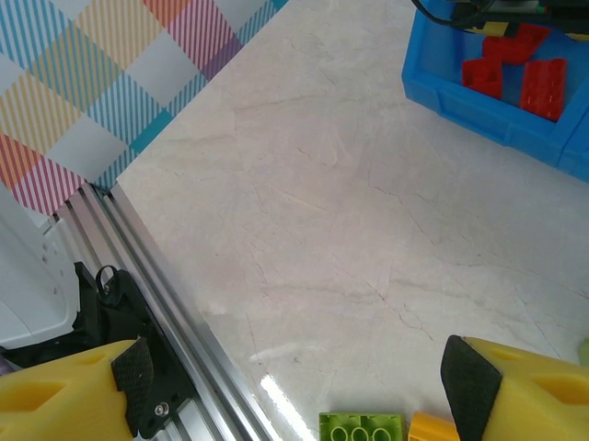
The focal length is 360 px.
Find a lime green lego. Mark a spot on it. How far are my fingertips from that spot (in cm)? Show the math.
Where the fingertips would meet: at (296, 357), depth ≈ 9.3 cm
Lime green lego: at (336, 426), depth ≈ 27.6 cm
Ahead = object depth - fingertip depth = 27.6 - 9.3 = 18.3 cm
Right of the fingertips ≈ 3.4 cm
Down from the fingertips ≈ 12.3 cm
Distance = √(ahead² + right² + down²) = √(18.3² + 3.4² + 12.3²) = 22.3 cm
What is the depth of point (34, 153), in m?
0.520
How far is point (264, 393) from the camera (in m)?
0.333
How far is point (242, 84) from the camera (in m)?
0.526
